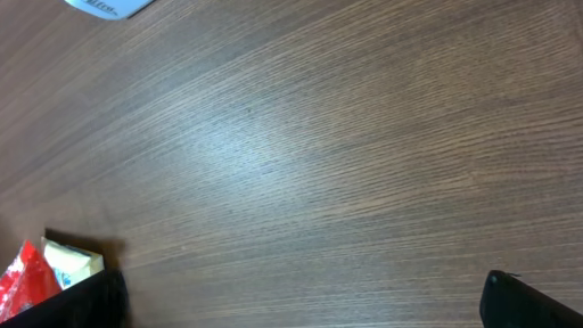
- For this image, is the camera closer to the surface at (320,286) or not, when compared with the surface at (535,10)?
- no
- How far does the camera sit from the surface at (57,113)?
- 0.427 m
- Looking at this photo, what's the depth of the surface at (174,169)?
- 0.358 m
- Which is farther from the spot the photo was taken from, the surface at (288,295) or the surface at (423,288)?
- the surface at (288,295)
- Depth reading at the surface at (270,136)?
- 0.305 m
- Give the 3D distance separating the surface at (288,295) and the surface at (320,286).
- 0.033 m
